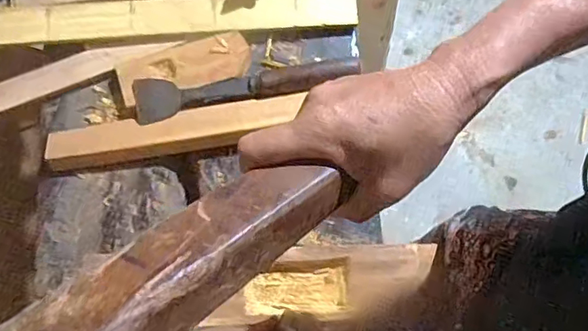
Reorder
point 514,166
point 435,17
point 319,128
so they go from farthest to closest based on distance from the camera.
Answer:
point 435,17 → point 514,166 → point 319,128

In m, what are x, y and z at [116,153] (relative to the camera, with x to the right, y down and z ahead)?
(-0.204, -0.014, 0.610)

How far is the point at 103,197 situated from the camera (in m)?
0.622

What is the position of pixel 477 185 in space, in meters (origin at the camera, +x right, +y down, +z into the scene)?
(0.469, 0.050, 1.319)

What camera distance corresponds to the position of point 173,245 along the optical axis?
0.810ft

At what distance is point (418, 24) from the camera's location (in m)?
1.423

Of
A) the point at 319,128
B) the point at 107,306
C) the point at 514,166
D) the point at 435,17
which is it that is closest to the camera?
the point at 107,306

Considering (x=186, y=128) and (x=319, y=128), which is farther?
(x=186, y=128)

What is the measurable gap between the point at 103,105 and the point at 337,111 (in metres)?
0.447

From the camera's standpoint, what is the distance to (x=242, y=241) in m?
0.253

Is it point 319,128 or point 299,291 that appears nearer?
point 319,128

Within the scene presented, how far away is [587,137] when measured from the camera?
134.3 centimetres

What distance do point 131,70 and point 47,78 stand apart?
0.108 meters

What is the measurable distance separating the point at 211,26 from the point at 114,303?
1.594 feet

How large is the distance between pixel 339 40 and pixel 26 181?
681mm

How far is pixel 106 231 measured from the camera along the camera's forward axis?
61.0 cm

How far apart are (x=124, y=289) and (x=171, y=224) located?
4.1 centimetres

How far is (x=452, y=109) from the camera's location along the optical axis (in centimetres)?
27.6

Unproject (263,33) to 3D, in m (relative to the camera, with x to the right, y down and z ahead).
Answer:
(-0.038, -0.165, 0.653)

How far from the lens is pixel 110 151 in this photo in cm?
60.8

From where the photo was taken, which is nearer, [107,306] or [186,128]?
[107,306]

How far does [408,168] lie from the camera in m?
0.282

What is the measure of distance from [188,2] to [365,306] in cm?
42.2
